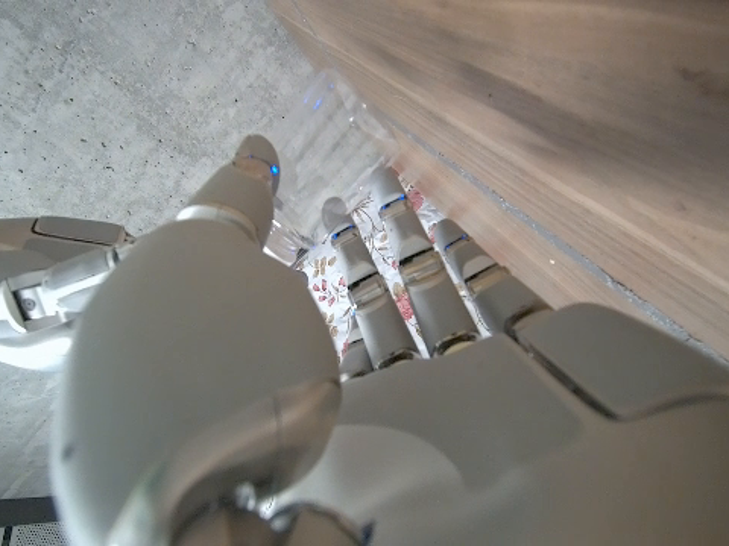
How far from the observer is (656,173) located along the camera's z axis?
13.3cm

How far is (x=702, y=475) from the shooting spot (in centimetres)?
5.3

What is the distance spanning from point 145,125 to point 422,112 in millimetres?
562

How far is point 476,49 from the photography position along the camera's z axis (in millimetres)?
170

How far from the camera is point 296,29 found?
52.0 cm

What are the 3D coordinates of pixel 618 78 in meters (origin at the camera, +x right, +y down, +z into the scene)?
(0.080, -0.057, 0.116)

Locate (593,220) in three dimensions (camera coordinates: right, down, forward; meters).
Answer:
(0.123, -0.026, 0.197)

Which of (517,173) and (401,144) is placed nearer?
(517,173)

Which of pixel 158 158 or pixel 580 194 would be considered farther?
pixel 158 158

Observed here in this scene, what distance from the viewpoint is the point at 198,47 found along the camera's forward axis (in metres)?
0.578

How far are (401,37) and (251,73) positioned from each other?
521 mm

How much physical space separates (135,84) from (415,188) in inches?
21.27

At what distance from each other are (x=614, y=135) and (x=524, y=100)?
0.045 m

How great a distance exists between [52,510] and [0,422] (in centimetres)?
45.9

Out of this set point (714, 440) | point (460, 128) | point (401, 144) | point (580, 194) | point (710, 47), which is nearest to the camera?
point (714, 440)

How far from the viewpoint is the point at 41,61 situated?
488 millimetres

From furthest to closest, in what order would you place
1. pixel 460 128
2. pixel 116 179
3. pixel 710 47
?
1. pixel 116 179
2. pixel 460 128
3. pixel 710 47

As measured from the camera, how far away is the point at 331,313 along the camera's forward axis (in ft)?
2.385

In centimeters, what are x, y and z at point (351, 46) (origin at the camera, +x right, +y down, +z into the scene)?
(-1.5, -20.7, 34.2)

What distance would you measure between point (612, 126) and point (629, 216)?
50 mm

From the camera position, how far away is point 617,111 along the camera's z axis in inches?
4.99

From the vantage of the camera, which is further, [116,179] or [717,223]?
[116,179]

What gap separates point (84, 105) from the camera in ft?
1.782
